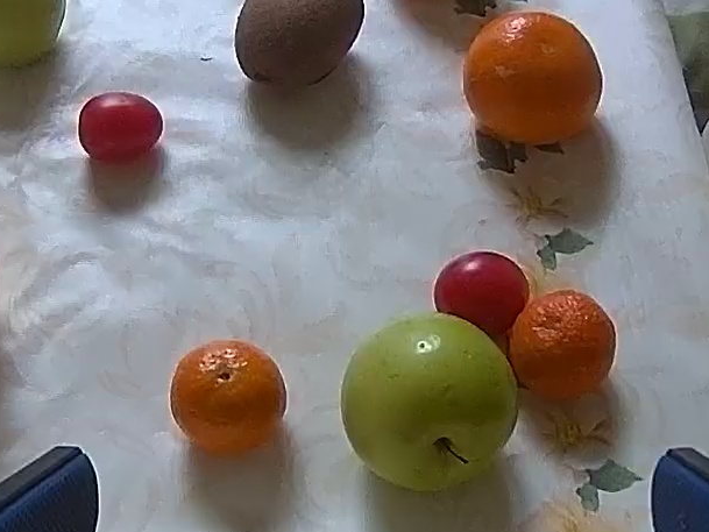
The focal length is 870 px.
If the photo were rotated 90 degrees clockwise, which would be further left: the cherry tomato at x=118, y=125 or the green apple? the green apple
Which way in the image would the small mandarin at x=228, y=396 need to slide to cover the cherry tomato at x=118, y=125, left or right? left
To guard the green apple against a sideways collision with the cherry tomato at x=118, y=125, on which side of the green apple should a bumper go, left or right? left
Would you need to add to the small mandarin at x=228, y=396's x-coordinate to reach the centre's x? yes
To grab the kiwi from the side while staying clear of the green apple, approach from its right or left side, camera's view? left
